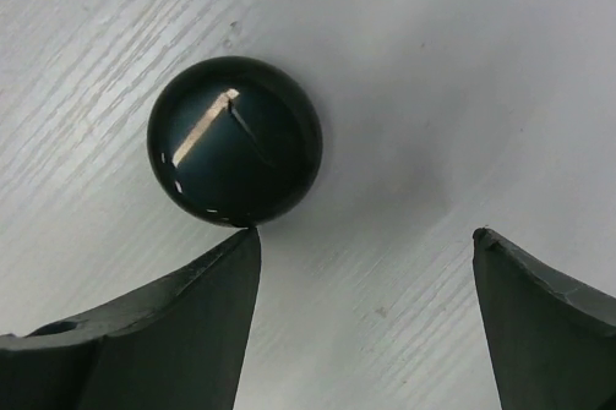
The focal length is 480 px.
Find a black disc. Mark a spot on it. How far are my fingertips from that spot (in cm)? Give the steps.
Where the fingertips would meet: at (366, 238), depth ≈ 14.9 cm
Black disc: at (234, 145), depth ≈ 12.9 cm
Forward = object depth − fingertip depth = 12.9 − 14.9 = -2.0 cm
Right of the fingertips ≈ -3.5 cm
Down from the fingertips ≈ -2.7 cm
Straight-line distance = √(forward² + right² + down²) = √((-2.0)² + (-3.5)² + (-2.7)²) = 4.9 cm
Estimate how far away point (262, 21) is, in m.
0.14
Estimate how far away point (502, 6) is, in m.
0.15
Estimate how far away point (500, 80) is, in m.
0.16
